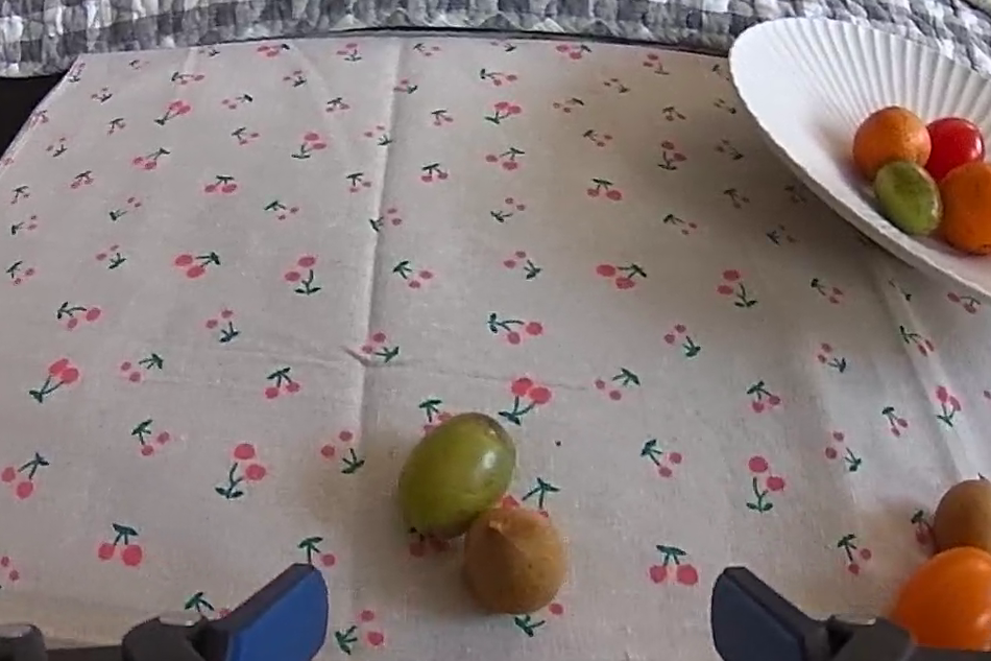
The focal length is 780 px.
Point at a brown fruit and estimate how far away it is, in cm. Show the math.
Location: (511, 548)
Edge pixels: (512, 613), (517, 508)
Size in pixels = √((517 − 512)² + (613 − 508)²) = 105 px
Real size ≈ 2.6 cm
Depth = focal length × real size ÷ size in pixels = 780 × 2.6 ÷ 105 = 19.3 cm
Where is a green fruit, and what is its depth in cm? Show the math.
Location: (459, 468)
Edge pixels: (406, 519), (504, 430)
Size in pixels = √((504 − 406)² + (519 − 430)²) = 132 px
Real size ≈ 3.5 cm
Depth = focal length × real size ÷ size in pixels = 780 × 3.5 ÷ 132 = 20.7 cm
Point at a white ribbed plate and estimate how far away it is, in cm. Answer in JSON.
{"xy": [806, 76], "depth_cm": 33.5}
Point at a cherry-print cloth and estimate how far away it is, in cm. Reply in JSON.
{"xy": [169, 364], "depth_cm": 23.3}
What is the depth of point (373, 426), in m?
0.228
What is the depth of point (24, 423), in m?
0.212
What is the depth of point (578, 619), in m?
0.198
